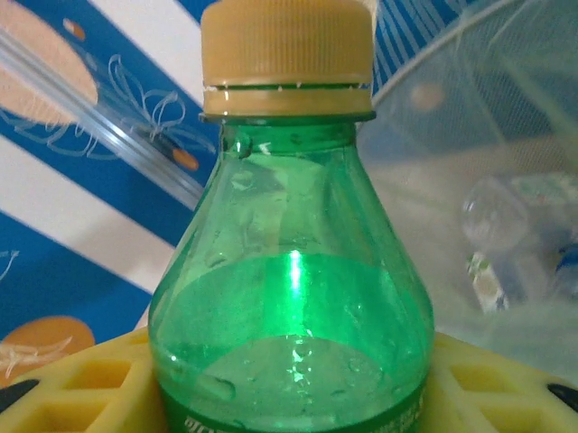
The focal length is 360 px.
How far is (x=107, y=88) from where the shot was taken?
613mm

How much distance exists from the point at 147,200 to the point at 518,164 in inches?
26.50

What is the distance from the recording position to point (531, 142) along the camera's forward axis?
0.325m

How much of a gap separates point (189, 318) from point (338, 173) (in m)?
0.038

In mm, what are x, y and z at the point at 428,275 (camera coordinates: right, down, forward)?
(130, 54, 325)

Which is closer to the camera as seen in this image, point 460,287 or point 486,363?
point 486,363

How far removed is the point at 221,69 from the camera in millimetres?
64

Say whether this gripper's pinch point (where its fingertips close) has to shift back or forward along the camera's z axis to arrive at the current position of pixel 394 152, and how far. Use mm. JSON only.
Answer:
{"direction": "forward", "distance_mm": 205}

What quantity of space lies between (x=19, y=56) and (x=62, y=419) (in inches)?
29.85

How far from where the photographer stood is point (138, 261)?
0.744 metres

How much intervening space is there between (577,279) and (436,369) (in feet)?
1.056

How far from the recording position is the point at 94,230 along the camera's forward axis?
69.0 centimetres

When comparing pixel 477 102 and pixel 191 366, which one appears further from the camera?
pixel 477 102

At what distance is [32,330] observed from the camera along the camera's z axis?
0.616 metres

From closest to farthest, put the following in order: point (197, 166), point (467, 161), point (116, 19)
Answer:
point (467, 161)
point (116, 19)
point (197, 166)

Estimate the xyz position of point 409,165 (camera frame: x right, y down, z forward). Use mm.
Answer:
(106, -44, 308)

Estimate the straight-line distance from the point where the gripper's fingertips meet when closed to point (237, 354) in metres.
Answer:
0.038

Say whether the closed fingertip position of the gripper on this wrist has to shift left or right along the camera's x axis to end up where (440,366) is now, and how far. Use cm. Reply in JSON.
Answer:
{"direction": "right", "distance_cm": 2.9}

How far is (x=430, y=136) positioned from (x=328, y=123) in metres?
0.281

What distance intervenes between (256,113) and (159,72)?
52.7 cm

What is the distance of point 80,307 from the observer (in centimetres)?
66.8

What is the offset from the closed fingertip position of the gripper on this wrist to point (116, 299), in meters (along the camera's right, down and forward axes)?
(-0.346, 0.133, 0.616)

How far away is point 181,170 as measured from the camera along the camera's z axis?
2.555ft

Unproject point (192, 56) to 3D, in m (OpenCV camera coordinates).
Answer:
(-0.124, -0.210, 0.462)

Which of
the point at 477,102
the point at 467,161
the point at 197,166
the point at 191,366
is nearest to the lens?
the point at 191,366

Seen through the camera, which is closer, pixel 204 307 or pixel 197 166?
pixel 204 307

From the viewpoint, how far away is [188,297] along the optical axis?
64 millimetres
